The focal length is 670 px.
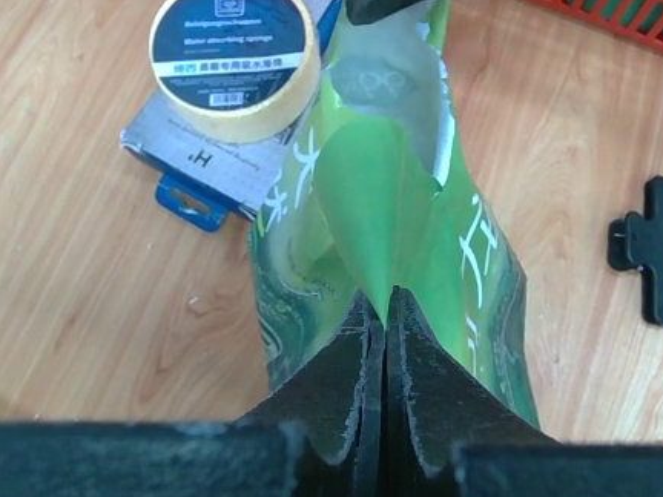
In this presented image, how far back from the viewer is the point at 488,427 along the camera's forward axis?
0.252 feet

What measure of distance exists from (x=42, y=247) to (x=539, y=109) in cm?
35.3

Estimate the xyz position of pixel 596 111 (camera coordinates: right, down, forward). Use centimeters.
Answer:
(18.9, -9.8, 45.5)

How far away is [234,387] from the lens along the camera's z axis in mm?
418

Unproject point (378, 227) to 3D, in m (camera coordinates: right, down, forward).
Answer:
(0.010, -0.004, 0.134)

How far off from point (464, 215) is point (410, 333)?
0.277ft

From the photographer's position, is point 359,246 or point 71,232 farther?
point 71,232

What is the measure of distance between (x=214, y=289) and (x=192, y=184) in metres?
0.07

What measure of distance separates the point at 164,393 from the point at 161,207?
12.3 centimetres

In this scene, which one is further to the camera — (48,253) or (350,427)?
(48,253)

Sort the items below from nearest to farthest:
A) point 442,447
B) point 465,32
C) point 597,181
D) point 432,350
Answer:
point 442,447 < point 432,350 < point 597,181 < point 465,32

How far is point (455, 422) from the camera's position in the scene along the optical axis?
7.8 cm

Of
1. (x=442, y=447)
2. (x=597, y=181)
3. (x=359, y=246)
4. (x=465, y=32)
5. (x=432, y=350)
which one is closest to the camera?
(x=442, y=447)

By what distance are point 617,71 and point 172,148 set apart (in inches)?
12.53

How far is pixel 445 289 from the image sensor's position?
17.5 centimetres

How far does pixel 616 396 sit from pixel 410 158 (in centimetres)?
30.8

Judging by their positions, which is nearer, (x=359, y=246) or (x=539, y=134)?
(x=359, y=246)

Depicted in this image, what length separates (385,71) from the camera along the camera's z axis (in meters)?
0.19

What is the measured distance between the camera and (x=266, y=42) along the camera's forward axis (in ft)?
1.33

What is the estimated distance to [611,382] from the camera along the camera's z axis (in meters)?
0.40

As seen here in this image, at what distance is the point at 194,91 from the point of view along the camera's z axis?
40.1 cm

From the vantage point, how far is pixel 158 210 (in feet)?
1.51

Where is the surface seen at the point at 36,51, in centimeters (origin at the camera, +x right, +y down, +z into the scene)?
(-21.9, -14.7, 50.8)
